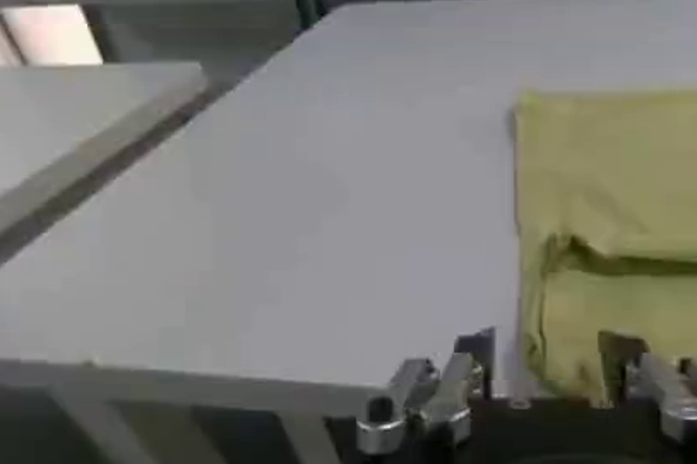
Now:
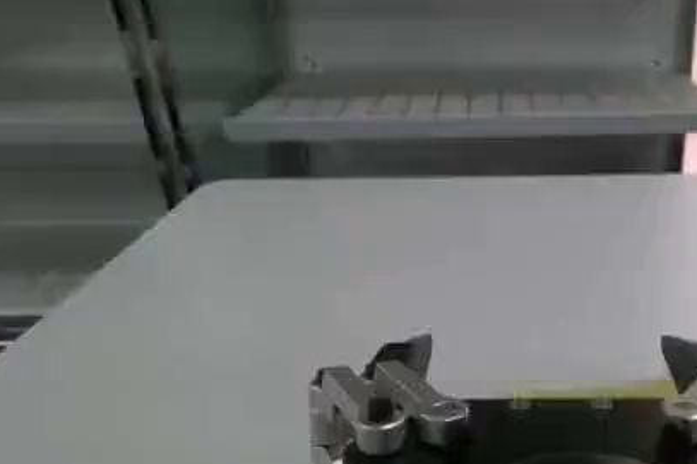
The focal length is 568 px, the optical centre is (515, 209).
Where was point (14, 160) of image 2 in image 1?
[195, 26]
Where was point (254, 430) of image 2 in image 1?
[382, 111]
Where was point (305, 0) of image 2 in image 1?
out of view
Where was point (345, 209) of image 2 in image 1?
[440, 17]
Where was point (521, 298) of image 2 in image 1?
[553, 59]
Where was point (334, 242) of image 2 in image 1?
[431, 34]
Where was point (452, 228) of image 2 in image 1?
[515, 25]
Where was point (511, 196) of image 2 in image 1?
[564, 6]
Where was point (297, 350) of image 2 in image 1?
[406, 82]
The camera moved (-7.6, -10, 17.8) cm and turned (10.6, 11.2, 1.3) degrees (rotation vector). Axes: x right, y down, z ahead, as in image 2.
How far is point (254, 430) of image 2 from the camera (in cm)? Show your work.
Same point in image 1: (382, 111)
Lens distortion: small
With the camera's turn undone = (382, 111) rotated by (-10.6, -11.2, -1.3) degrees = (259, 219)
Parallax in y = 219 - 430 = -211 px
Pixels from centre = 219 - 209 = 10 px
Depth = (focal length * move down - pixels from centre * move ahead) / parallax = (568 * (-10) - 10 * 17.8) / (-211) = (-5680 - 178) / (-211) = -5858 / (-211) = 27.8 cm
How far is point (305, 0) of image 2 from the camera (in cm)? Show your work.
Same point in image 1: out of view, so can't triangulate
Depth by eye: about 121.0 cm
